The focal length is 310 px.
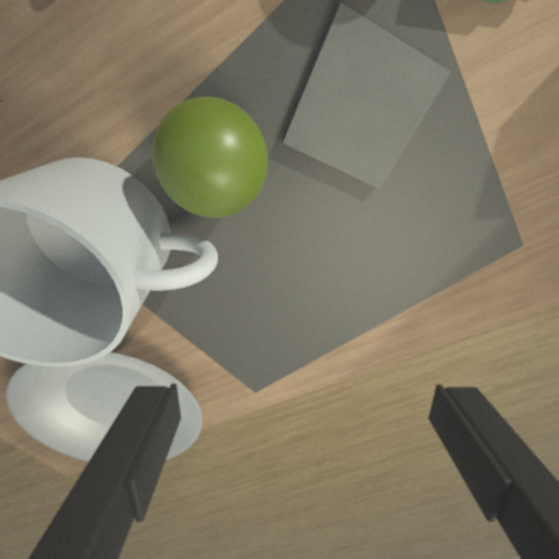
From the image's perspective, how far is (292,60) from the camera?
0.16 meters

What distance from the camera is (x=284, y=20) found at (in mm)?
152

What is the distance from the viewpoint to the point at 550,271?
0.24 meters

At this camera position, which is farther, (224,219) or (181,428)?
(181,428)

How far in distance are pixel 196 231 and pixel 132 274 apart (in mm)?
68

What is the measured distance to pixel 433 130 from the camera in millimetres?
181

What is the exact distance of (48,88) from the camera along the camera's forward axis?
0.16 meters

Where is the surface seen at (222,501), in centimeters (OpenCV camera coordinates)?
(-40.2, 155.5, 217.1)

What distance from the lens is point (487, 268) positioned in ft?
0.77

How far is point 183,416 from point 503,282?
298 millimetres

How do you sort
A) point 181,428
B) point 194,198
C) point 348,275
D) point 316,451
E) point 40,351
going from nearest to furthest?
point 194,198, point 40,351, point 348,275, point 181,428, point 316,451

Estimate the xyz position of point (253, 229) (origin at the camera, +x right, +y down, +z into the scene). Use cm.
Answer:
(-1.8, -3.4, 20.9)

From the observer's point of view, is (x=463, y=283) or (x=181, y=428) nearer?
(x=463, y=283)

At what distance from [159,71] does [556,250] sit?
28.8cm

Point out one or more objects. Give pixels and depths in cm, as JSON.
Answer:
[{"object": "mug", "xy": [65, 278], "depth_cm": 21.2}, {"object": "tile", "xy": [363, 99], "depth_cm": 16.6}, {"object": "ball", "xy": [210, 157], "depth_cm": 13.2}, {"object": "plate", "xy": [90, 402], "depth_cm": 29.0}]

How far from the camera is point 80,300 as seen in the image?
205 mm

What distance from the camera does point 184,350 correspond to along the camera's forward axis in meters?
0.27

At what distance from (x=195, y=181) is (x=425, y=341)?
235 mm
